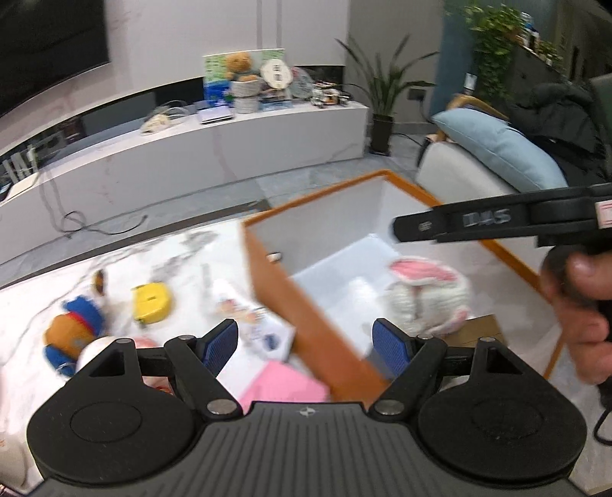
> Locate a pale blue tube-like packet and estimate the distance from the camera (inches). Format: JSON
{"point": null, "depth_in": null}
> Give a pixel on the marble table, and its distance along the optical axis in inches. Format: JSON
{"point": [184, 252], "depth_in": 15.7}
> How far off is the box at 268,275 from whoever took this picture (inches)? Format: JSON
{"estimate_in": 9.6}
